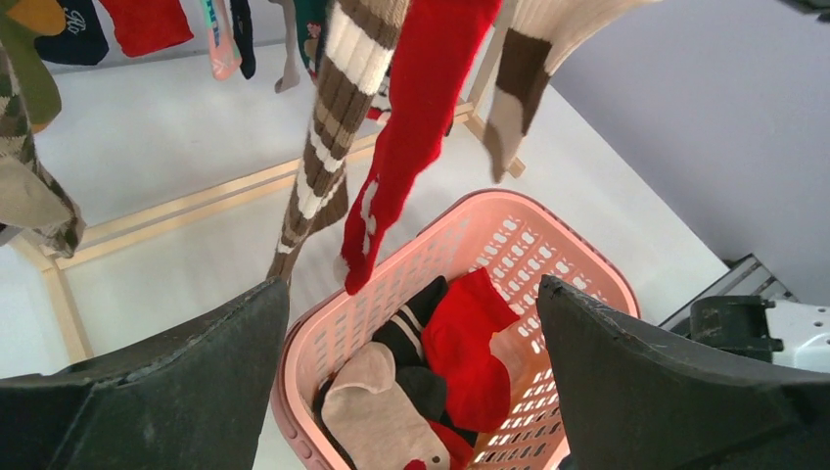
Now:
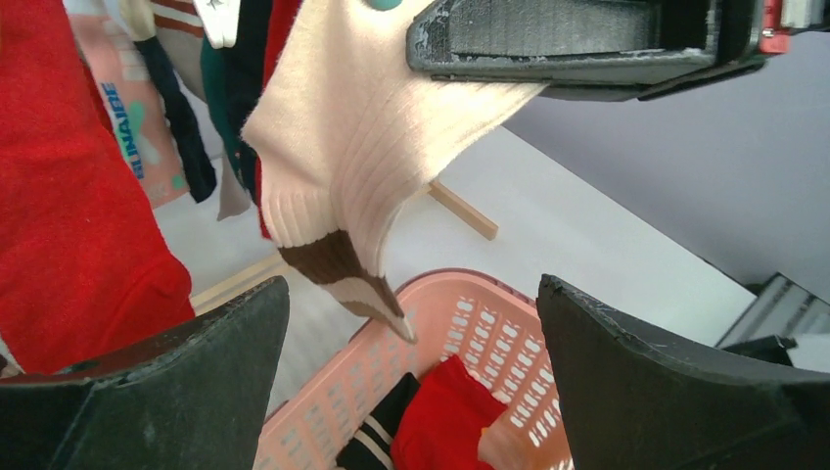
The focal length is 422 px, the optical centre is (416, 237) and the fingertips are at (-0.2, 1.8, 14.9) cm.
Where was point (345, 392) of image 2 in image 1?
[389, 288]
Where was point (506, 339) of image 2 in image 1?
[539, 259]
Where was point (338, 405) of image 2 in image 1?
[381, 297]
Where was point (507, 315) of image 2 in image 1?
[547, 238]
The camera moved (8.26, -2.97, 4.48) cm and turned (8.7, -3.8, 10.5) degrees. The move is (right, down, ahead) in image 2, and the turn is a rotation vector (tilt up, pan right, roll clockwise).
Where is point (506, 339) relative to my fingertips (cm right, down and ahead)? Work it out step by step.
In image 1: (539, 259)
Lens distortion: small
Corrected for the turn = (539, 259) rotated by (-8.7, 3.8, -10.5) degrees = (580, 299)
Parallax in x = 580 − 506 = 74 px
Pixels from centre = 580 − 416 = 164 px
Depth = (focal length × move right − pixels from centre × move ahead) ÷ parallax = (422 × 8.26 − 164 × 4.48) ÷ 74 = (3485.72 − 734.72) ÷ 74 = 2751 ÷ 74 = 37.2 cm
Right of the camera = (x − centre x) × depth ÷ focal length = (506 − 416) × 37.2 ÷ 422 = 7.9 cm
Down from the camera = (y − centre y) × depth ÷ focal length = (339 − 237) × 37.2 ÷ 422 = 9.0 cm
From the fingertips = (right, down, depth) − fingertips = (7.9, 9.0, 37.2) − (-0.2, 1.8, 14.9) = (8.1, 7.2, 22.3) cm
Would closing now pinch that exact spot? no
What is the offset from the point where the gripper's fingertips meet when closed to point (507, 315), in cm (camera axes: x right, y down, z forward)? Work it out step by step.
In image 1: (547, 238)
Lens distortion: small
Corrected for the turn = (547, 238) rotated by (-8.7, 3.8, -10.5) degrees = (583, 276)
Parallax in x = 583 − 507 = 76 px
Pixels from centre = 583 − 416 = 167 px
Depth = (focal length × move right − pixels from centre × move ahead) ÷ parallax = (422 × 8.26 − 167 × 4.48) ÷ 76 = (3485.72 − 748.16) ÷ 76 = 2737.56 ÷ 76 = 36.0 cm
Right of the camera = (x − centre x) × depth ÷ focal length = (507 − 416) × 36.0 ÷ 422 = 7.8 cm
Down from the camera = (y − centre y) × depth ÷ focal length = (315 − 237) × 36.0 ÷ 422 = 6.7 cm
From the fingertips = (right, down, depth) − fingertips = (7.8, 6.7, 36.0) − (-0.2, 1.8, 14.9) = (8.0, 4.9, 21.1) cm
Would closing now pinch that exact spot? no
